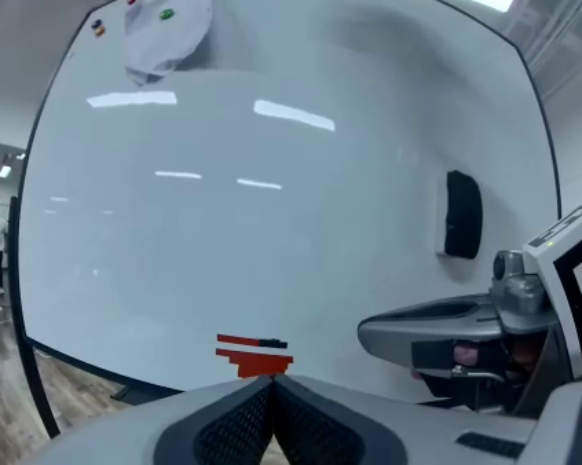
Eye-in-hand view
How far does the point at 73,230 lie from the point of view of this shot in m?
0.235 m
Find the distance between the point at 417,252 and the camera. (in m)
0.261 m
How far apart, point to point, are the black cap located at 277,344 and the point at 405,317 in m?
0.161 m
